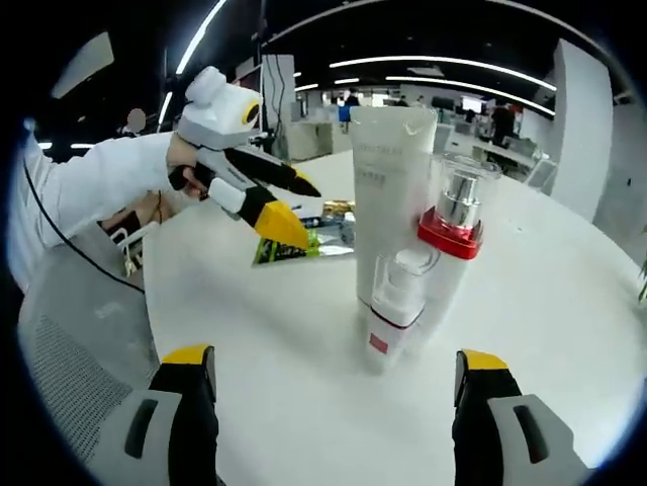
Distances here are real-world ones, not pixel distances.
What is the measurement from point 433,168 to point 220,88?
7.17 inches

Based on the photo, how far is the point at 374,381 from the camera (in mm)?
157

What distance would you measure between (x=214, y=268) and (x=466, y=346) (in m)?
0.34

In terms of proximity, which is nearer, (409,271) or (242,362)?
(409,271)

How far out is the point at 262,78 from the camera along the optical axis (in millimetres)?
460

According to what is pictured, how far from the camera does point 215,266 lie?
11.18 inches

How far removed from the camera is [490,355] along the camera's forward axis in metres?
0.08

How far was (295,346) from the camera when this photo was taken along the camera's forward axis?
18.7 cm

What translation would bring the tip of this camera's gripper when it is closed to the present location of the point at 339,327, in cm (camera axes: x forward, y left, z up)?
(7.6, 0.9, -1.8)

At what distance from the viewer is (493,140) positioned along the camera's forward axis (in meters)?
2.25

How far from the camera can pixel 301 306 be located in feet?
0.74

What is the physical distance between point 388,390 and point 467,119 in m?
5.07

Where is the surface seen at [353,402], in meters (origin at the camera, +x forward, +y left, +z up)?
(0.143, -0.013, -0.121)

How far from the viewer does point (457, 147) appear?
179.1 cm

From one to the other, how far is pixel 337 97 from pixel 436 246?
5.73 metres

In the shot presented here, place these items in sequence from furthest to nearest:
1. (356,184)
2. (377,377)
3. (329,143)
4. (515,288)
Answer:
1. (329,143)
2. (515,288)
3. (377,377)
4. (356,184)

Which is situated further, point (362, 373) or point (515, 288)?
point (515, 288)

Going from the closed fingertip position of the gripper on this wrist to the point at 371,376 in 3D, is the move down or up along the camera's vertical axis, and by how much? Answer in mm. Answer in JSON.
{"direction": "down", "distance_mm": 50}

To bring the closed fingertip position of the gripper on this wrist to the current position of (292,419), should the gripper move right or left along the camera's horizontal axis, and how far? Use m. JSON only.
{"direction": "left", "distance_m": 0.047}

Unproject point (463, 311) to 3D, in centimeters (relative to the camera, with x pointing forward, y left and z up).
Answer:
(20.6, -14.4, -6.6)

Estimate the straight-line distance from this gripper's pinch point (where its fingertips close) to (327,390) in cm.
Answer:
6.7

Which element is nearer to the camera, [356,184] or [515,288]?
[356,184]

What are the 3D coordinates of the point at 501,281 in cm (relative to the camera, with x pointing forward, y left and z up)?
(23.4, -23.3, -4.1)

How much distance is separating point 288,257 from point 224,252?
0.12 meters

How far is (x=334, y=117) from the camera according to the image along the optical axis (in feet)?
9.02

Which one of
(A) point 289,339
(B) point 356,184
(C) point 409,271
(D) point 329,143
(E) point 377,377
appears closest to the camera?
(C) point 409,271

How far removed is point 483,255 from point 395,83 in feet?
18.34
